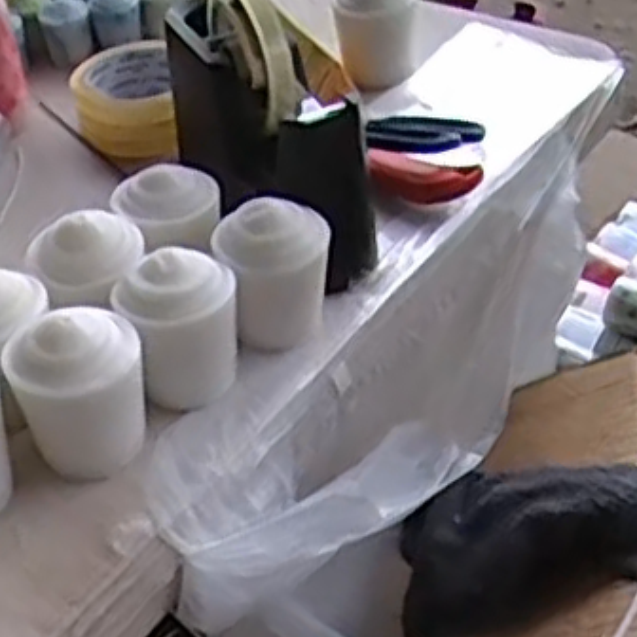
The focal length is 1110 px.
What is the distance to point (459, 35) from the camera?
0.809 m

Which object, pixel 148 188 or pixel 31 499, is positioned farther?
pixel 148 188

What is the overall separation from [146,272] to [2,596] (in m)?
0.153

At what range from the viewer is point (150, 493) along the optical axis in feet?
1.616

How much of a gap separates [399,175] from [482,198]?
53mm

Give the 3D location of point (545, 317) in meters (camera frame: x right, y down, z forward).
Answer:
(0.148, -0.001, 0.727)

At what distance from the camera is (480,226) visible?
657 millimetres

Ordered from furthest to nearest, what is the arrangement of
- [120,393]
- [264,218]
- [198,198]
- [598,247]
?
[598,247], [198,198], [264,218], [120,393]

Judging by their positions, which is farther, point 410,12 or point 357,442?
point 410,12

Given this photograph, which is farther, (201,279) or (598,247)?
(598,247)

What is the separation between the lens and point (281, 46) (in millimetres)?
585

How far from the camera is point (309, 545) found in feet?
1.760

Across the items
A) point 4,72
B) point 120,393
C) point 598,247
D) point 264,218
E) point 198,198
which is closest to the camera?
point 120,393

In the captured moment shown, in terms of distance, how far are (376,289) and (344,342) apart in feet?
0.143

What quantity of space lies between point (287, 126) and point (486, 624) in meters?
0.285

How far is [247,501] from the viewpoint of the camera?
51.6cm

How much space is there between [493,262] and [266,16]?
0.210 meters

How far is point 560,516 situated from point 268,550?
16.8cm

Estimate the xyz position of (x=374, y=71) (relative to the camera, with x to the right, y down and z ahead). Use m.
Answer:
(0.039, -0.172, 0.768)

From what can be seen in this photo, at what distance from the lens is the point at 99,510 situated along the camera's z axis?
0.484m

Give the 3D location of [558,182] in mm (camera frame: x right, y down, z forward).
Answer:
(153, -87, 709)

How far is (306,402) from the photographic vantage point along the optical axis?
0.550 m

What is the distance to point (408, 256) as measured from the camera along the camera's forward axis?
0.617 metres
